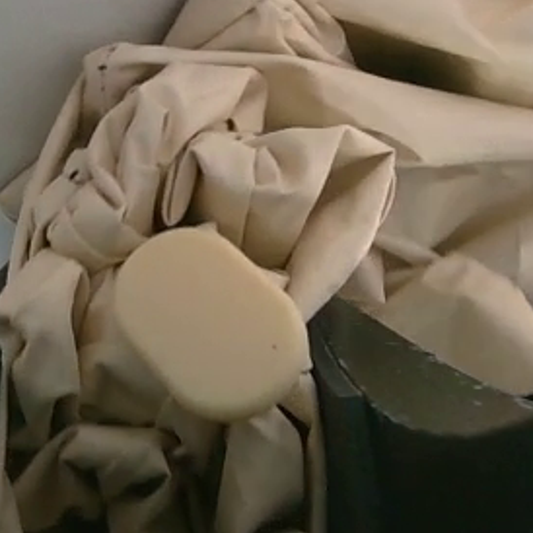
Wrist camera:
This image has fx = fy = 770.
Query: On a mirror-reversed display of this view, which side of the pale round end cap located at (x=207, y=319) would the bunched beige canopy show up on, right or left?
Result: left
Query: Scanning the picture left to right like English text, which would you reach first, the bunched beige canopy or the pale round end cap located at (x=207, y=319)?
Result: the pale round end cap
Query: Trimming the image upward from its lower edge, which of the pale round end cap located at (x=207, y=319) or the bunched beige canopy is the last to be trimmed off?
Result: the bunched beige canopy
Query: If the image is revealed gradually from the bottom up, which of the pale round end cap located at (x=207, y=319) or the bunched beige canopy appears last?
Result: the bunched beige canopy
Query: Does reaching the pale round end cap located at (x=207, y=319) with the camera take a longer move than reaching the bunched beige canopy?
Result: no
